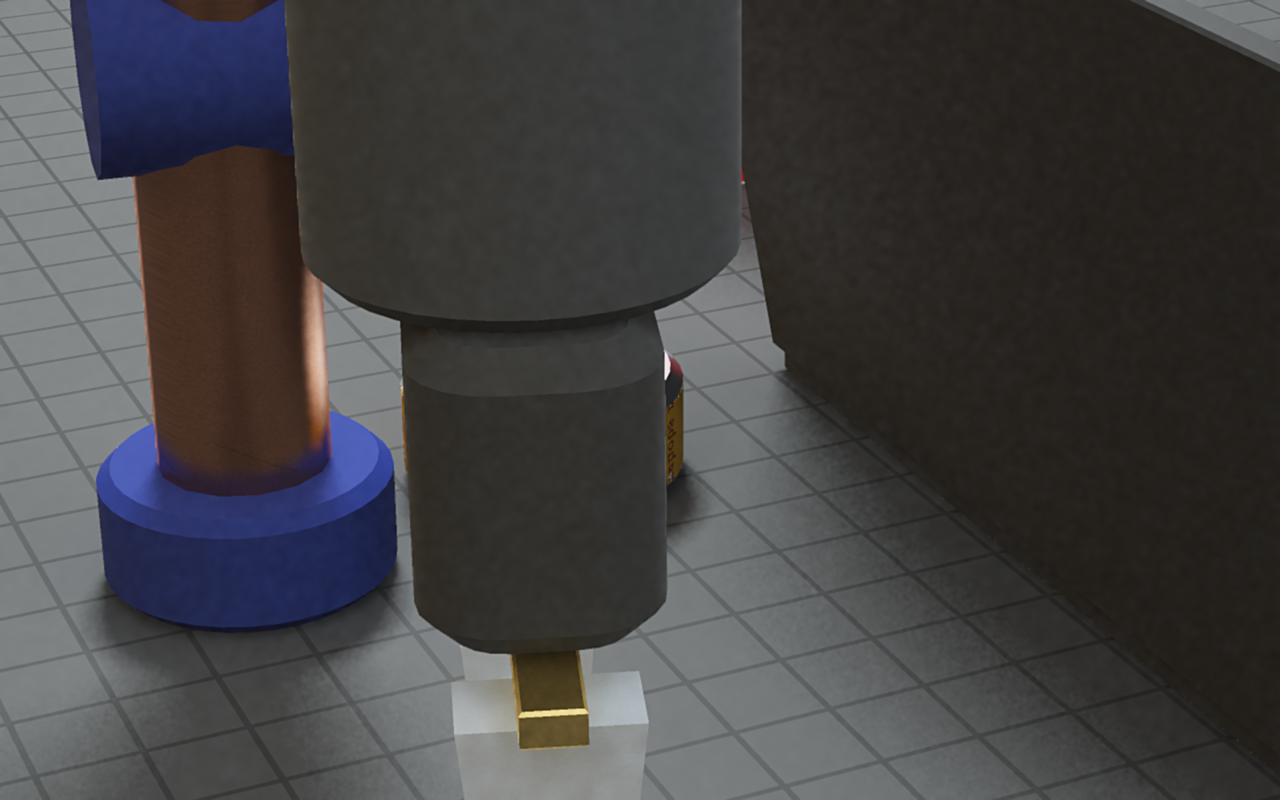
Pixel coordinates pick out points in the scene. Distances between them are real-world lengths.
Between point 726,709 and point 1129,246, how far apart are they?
0.531ft

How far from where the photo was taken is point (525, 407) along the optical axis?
382 mm

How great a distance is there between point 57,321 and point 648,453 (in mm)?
613

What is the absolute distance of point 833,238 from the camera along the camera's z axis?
84.8cm

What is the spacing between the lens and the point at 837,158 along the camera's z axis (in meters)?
0.824

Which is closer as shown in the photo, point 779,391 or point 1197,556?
point 1197,556

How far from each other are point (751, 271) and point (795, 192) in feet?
0.477

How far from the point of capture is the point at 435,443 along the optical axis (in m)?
0.387

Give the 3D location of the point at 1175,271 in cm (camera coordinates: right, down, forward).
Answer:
(12.5, -3.0, 65.9)

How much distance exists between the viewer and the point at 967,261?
0.765 meters

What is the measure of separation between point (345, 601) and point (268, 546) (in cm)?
3.1

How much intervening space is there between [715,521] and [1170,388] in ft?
0.614

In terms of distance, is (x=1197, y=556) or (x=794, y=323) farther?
(x=794, y=323)

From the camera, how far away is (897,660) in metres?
0.757

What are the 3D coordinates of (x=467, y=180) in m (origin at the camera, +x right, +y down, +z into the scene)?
(-0.023, -0.029, 0.377)

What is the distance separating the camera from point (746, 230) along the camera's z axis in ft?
3.427

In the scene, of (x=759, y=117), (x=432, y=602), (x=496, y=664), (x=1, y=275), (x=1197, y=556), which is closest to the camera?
(x=432, y=602)

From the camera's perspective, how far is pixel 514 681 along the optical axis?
0.397 meters

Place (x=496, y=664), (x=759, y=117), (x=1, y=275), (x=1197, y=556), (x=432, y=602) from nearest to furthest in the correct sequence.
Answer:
1. (x=432, y=602)
2. (x=496, y=664)
3. (x=1197, y=556)
4. (x=759, y=117)
5. (x=1, y=275)

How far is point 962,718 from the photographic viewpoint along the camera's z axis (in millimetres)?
730

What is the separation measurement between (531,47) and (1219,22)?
0.282 m

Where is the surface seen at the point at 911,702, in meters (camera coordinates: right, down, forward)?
(0.071, 0.079, 0.737)
